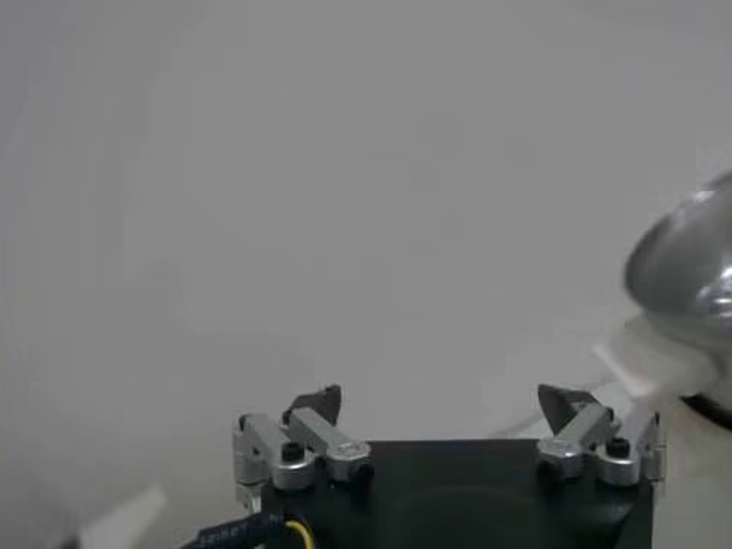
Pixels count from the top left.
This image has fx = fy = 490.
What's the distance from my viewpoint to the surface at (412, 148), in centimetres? 58 cm
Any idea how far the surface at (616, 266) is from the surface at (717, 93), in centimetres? 23 cm
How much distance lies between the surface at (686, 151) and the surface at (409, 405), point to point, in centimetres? 47 cm
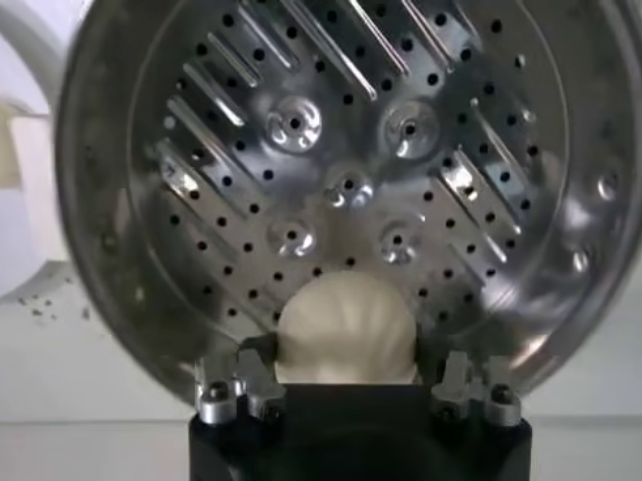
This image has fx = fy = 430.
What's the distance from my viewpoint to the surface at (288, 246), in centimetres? 29 cm
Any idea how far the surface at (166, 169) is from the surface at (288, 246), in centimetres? 9 cm
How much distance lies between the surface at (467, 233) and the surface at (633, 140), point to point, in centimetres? 11 cm
